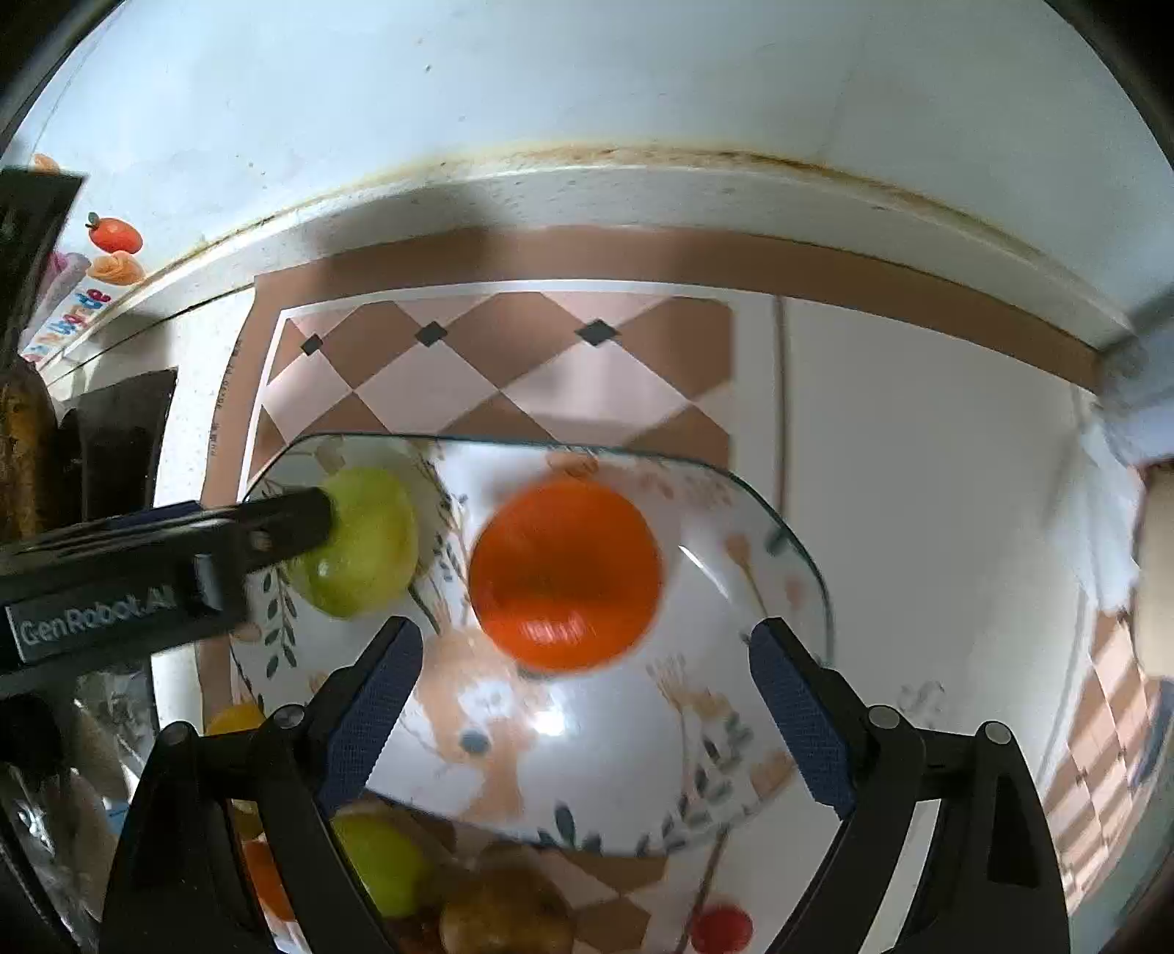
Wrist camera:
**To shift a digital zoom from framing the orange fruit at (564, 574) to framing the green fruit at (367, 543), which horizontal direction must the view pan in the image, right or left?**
Left.

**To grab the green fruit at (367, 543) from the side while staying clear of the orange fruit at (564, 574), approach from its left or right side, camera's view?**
Left.

